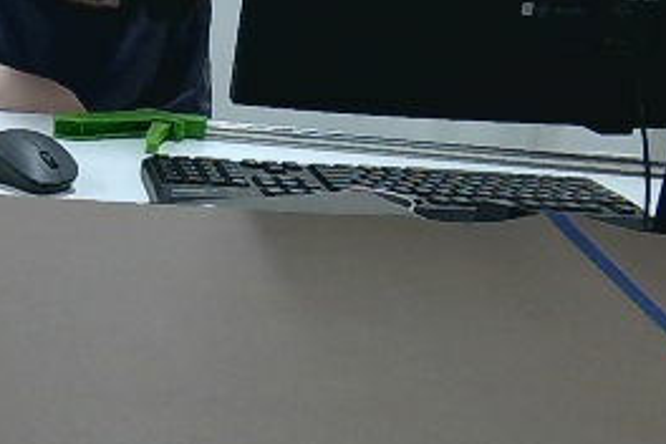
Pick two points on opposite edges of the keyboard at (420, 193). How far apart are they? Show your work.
Actual size: about 43.2 cm
Opposite edges: (144, 179), (633, 204)
Apparent size = sqrt((633 - 144)^2 + (204 - 179)^2) = 490 px
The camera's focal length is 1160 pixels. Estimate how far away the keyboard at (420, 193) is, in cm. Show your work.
Depth = focal length * actual size / apparent size = 1160 * 43.2 / 490 = 102.3 cm
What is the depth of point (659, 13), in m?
0.725
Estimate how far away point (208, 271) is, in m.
0.511
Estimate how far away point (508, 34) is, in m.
0.711
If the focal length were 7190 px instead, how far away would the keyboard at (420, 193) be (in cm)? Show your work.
Depth = focal length * actual size / apparent size = 7190 * 43.2 / 490 = 633.9 cm
